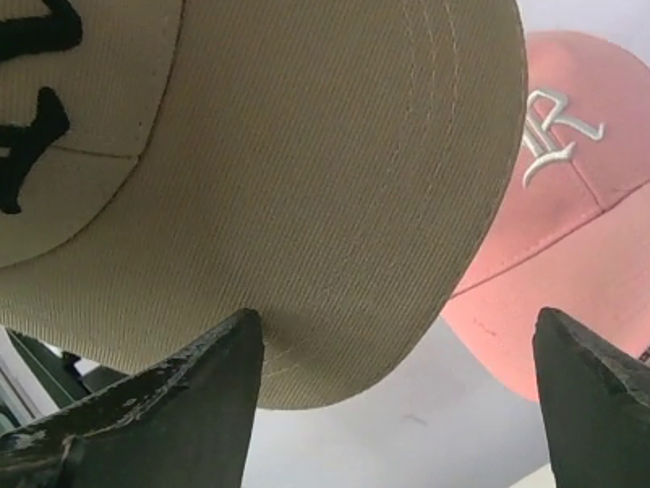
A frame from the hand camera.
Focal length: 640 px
- For the tan cap at (190,91) to switch to the other side of the gripper, must it move right or left in the camera's view?
= right
- If the pink hat at (618,232) stays put and the tan cap at (190,91) is nudged sideways toward it, is the tan cap at (190,91) nudged right or left?
= right
- When painting this scene from back to front, would the pink hat at (618,232) be painted before the tan cap at (190,91)?
= yes
- Suppose the pink hat at (618,232) moved straight down the image without any sideways drift. Would it end up in the right half of the frame?
= yes
